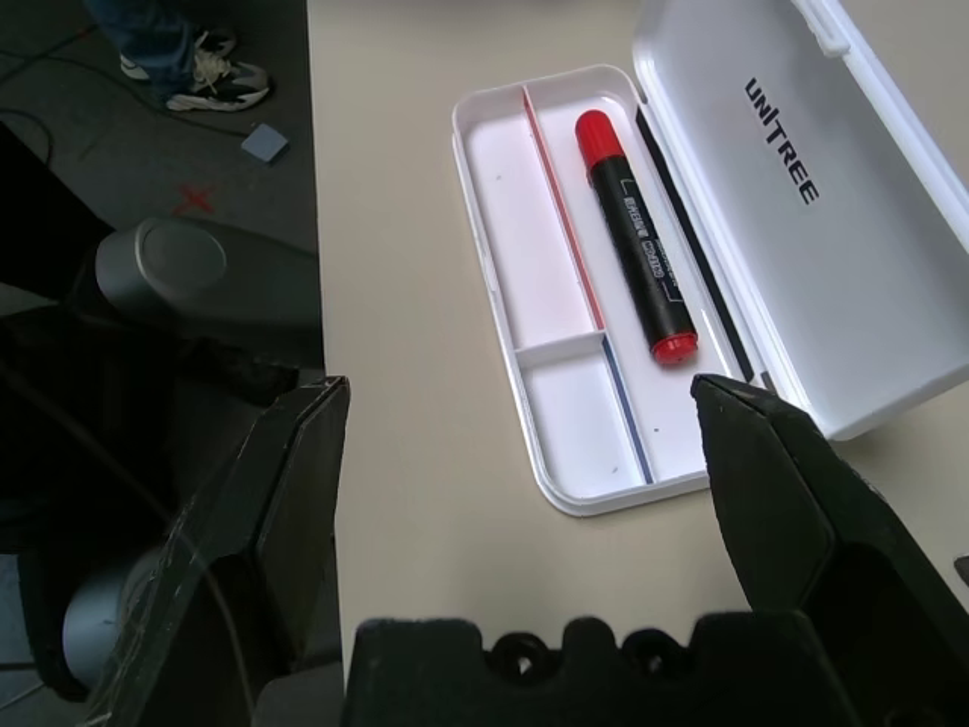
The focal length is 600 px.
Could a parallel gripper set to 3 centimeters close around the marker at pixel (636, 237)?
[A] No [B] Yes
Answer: B
